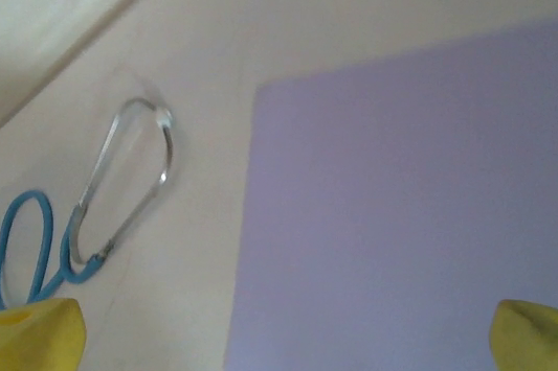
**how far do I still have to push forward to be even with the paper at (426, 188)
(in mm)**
116 millimeters.

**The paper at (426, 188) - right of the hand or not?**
Yes.

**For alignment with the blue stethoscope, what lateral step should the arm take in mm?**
Left by 252 millimeters.

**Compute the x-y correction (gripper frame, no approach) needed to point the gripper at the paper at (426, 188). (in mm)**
Right by 72 millimeters, down by 29 millimeters.

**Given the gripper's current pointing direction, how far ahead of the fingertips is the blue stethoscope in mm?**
249 millimeters.

